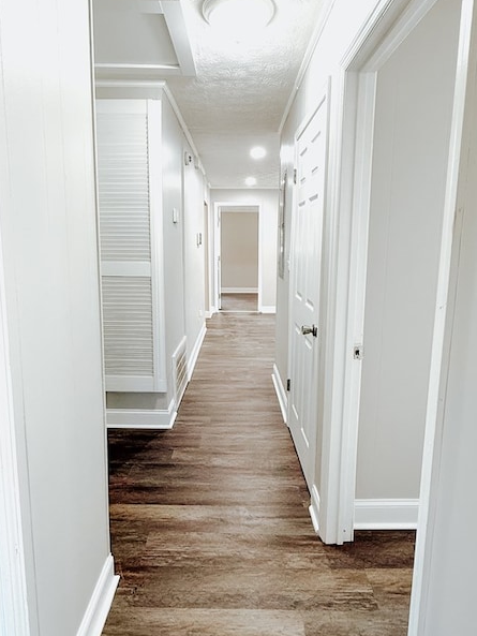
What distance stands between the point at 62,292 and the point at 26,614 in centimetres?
78

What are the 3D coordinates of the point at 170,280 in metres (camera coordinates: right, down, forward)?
(-0.53, -0.30, 3.02)

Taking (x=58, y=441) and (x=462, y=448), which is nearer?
(x=462, y=448)

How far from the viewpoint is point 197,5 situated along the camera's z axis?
65.4 inches

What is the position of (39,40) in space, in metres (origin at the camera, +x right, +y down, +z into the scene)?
(-0.50, -0.70, 0.93)

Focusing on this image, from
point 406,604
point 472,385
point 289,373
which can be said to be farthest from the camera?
point 289,373

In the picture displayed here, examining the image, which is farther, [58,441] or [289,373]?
[289,373]

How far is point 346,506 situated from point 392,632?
1.48ft

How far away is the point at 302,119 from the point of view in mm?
2311

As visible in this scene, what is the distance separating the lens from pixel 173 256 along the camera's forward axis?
3100 mm

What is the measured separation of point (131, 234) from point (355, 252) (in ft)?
5.43

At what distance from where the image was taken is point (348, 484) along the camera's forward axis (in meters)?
1.78

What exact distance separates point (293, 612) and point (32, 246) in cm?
155

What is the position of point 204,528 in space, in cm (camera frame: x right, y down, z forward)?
(-17, 100, 194)

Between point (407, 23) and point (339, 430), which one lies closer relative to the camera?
point (407, 23)

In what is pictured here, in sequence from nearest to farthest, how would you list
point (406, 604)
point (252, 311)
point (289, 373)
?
point (406, 604) < point (289, 373) < point (252, 311)

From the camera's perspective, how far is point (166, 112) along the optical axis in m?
2.65

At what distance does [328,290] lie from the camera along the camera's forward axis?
1.74m

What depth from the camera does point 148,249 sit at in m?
2.67

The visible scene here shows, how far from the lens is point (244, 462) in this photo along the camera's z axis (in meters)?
2.51

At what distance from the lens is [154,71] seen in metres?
2.28

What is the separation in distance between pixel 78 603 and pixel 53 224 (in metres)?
1.17

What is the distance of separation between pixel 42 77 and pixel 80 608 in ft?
5.17
